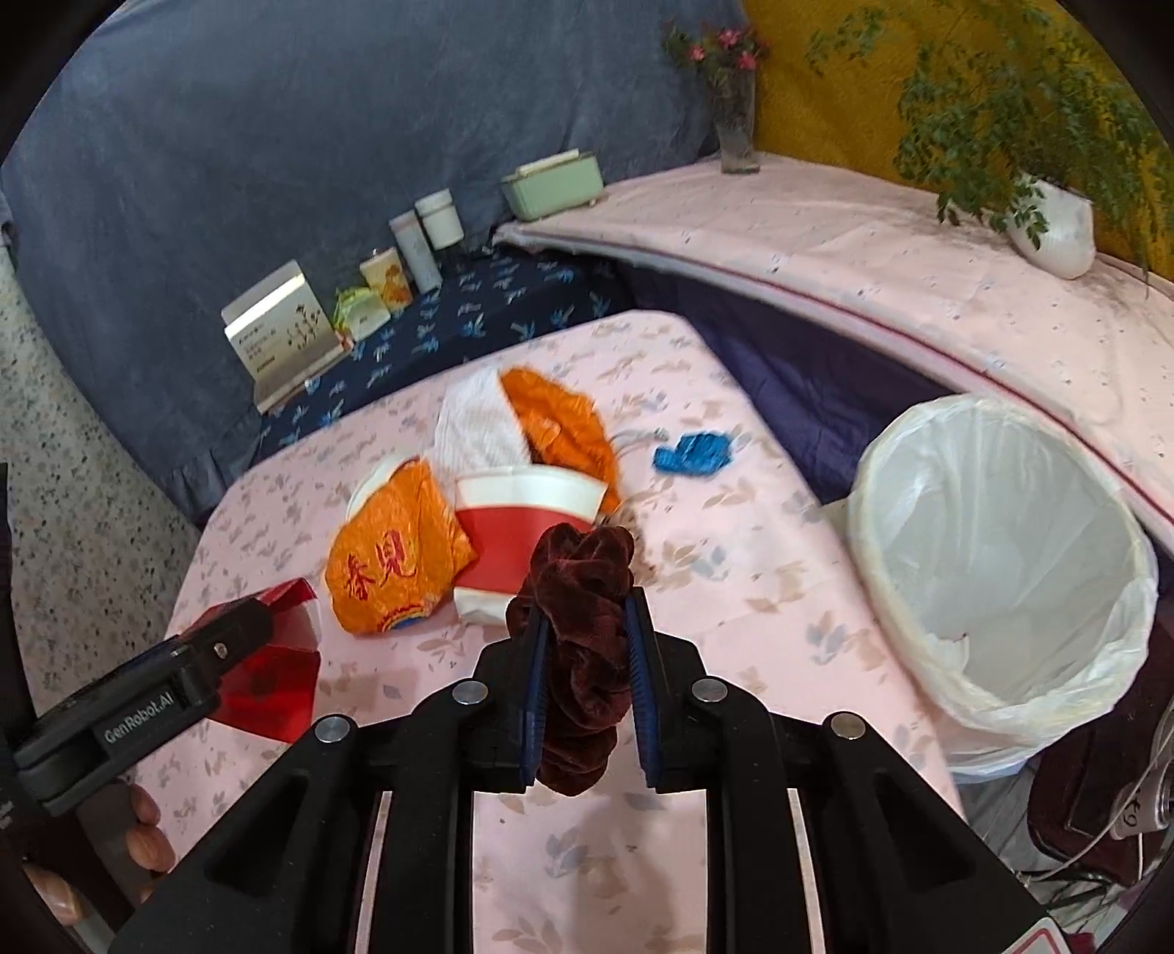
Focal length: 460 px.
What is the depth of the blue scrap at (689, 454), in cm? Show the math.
True span ≈ 5.3 cm
Edges: (654, 454), (732, 454)
Span in the image = 732 - 654 = 78 px
Distance = focal length × true span / span in the image = 460 × 5.3 / 78 = 31.3 cm
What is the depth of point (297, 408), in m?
0.675
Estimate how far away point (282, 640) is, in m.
0.155
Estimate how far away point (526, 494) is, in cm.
23.4
